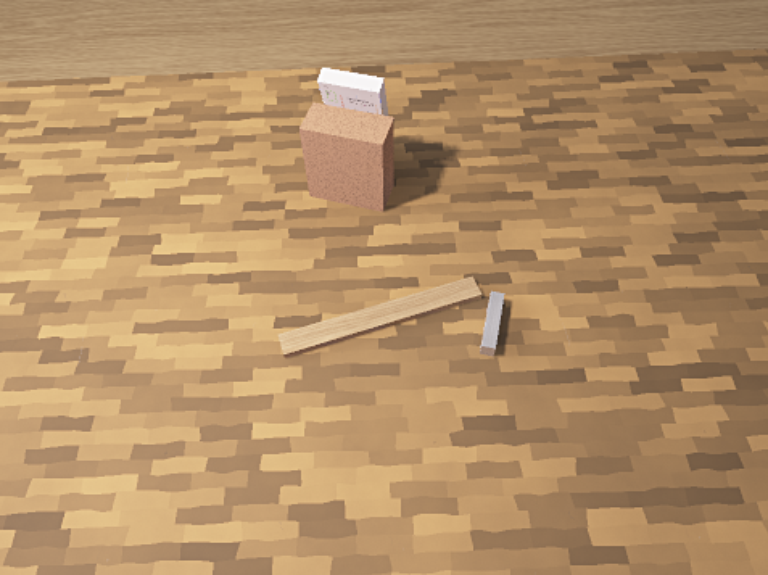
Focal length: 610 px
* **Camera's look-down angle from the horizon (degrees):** 56
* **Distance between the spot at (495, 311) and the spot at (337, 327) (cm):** 15
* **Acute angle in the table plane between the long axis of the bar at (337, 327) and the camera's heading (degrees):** 71
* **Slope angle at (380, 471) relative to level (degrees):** 0
